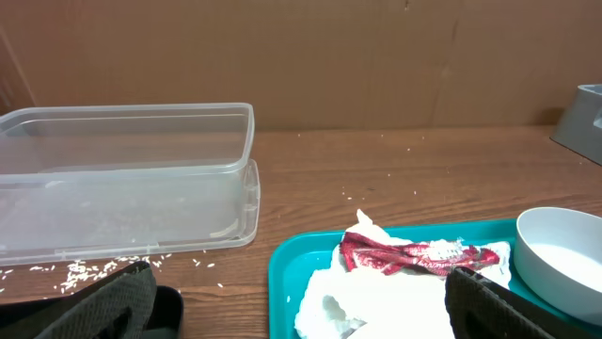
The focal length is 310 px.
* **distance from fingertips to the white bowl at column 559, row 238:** 36 cm.
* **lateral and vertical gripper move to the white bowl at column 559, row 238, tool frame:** Right: 28 cm and down: 14 cm.
